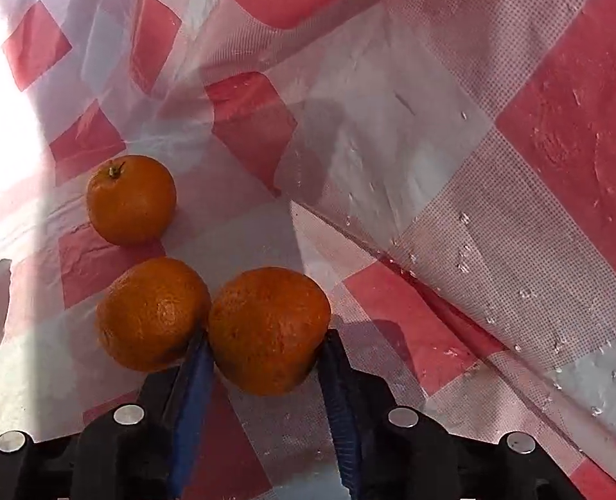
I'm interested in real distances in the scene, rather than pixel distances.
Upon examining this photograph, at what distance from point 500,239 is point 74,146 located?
281 millimetres

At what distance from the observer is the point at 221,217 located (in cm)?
18.4

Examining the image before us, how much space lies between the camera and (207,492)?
0.349ft

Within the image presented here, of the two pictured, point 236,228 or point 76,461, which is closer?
point 76,461

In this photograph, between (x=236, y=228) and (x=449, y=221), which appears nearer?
(x=449, y=221)

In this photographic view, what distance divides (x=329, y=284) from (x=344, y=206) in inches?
1.43

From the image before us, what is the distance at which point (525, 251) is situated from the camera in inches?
3.21

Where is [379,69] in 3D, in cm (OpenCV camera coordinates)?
(2.0, -4.8, 9.7)

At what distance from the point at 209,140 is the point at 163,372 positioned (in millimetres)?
142

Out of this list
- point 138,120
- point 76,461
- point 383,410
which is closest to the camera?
point 76,461

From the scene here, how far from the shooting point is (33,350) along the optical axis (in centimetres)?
14.7

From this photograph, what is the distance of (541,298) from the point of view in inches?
3.23

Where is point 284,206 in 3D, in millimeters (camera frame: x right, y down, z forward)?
(-11, -20, 183)

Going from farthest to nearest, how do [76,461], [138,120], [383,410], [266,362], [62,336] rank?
[138,120] > [62,336] > [266,362] > [383,410] > [76,461]

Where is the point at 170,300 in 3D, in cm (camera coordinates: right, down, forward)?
(-4.2, 1.6, 11.7)

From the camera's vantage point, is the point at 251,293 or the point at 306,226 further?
the point at 306,226

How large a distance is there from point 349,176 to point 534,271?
6.4 cm

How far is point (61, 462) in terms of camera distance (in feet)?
0.203

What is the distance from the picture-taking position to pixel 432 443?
71 mm

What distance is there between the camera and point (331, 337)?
116mm

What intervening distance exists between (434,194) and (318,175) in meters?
0.051

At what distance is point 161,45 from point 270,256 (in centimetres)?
12.4

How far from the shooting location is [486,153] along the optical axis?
3.08 inches
